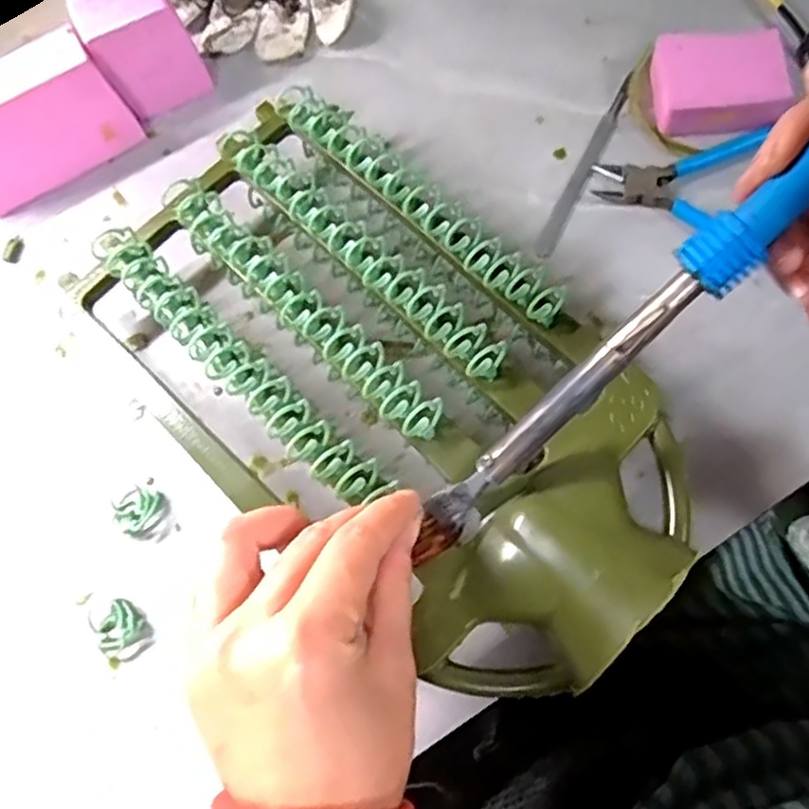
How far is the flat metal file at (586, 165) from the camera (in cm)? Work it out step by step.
Endpoints: (633, 73), (538, 259)
Physical size ≈ 12.8 cm
Apparent size = √((633 - 538)² + (259 - 73)²) = 209 px
Focal length ≈ 700 px
Distance from the camera = focal length × physical size / apparent size = 700 × 12.8 / 209 = 42.9 cm
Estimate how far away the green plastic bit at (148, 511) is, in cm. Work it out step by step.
Endpoints: (128, 490), (165, 536)
Physical size ≈ 3.1 cm
Apparent size = √((165 - 128)² + (536 - 490)²) = 59 px
Distance from the camera = focal length × physical size / apparent size = 700 × 3.1 / 59 = 36.8 cm
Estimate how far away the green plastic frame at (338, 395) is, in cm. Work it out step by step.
Endpoints: (170, 187), (645, 626)
Physical size ≈ 32.8 cm
Apparent size = √((645 - 170)² + (626 - 187)²) = 647 px
Distance from the camera = focal length × physical size / apparent size = 700 × 32.8 / 647 = 35.5 cm
